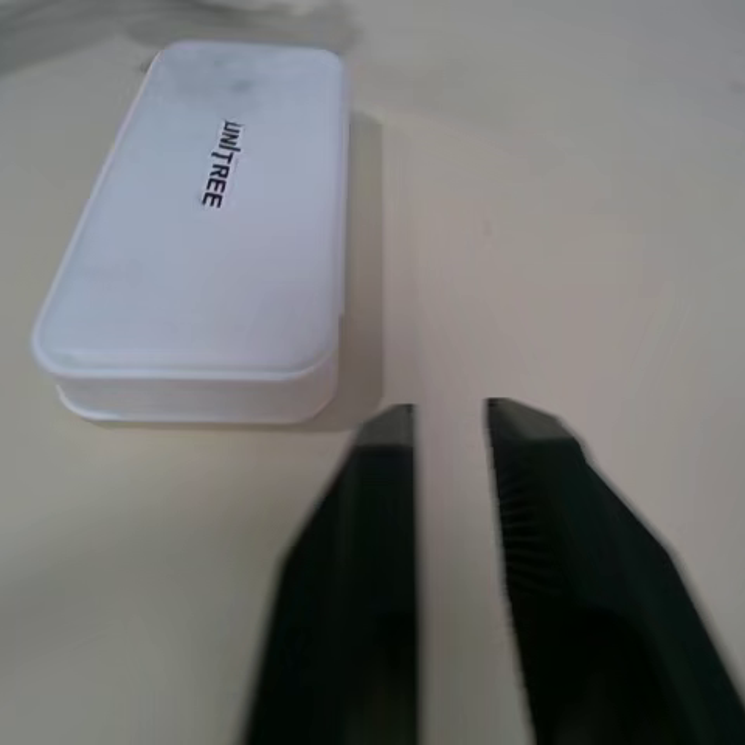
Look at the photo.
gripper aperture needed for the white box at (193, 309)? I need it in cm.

Roughly 7.0 centimetres.

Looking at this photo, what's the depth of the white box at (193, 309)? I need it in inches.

5.8 inches, roughly.

